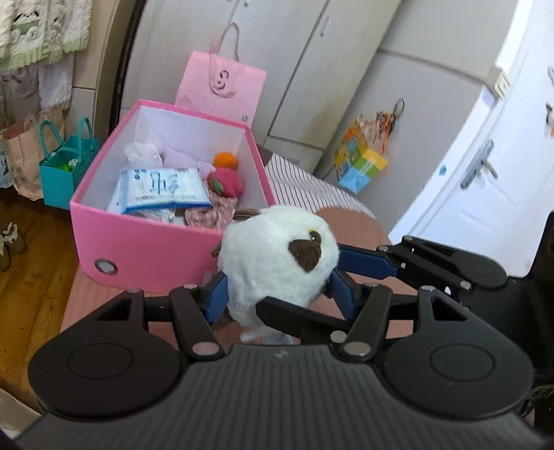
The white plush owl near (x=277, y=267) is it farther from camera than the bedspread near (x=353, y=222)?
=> no
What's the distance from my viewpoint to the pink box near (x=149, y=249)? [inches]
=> 8.1 in
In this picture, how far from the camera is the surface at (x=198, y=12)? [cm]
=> 73.3 cm
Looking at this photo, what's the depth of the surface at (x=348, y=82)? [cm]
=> 112.7 cm
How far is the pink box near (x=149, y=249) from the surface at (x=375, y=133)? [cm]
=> 97.7 cm
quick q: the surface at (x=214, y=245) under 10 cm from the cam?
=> no
